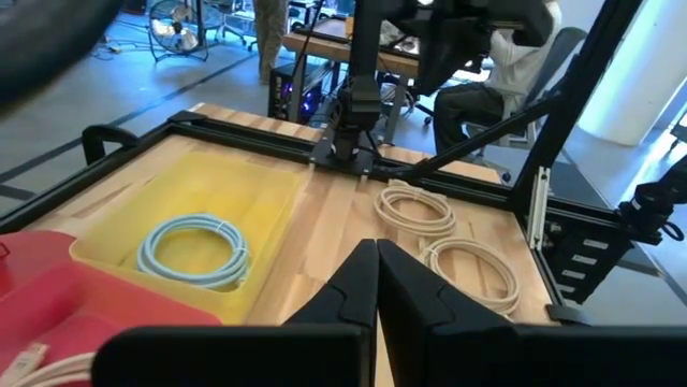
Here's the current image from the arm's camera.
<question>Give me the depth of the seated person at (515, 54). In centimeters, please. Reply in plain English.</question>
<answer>Looking through the camera, the seated person at (515, 54) is about 196 centimeters away.</answer>
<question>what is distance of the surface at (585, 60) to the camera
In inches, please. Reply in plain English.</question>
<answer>Measured from the camera, the surface at (585, 60) is 21 inches away.</answer>
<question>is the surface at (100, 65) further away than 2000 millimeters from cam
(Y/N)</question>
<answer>Y</answer>
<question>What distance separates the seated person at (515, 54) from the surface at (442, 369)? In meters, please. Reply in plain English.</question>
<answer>The Euclidean distance from the seated person at (515, 54) to the surface at (442, 369) measures 2.29 meters.</answer>
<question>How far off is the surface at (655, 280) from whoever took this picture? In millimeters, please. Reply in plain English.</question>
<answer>The surface at (655, 280) appears at a camera distance of 2056 millimeters.</answer>
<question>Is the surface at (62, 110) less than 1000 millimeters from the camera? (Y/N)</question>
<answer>N</answer>
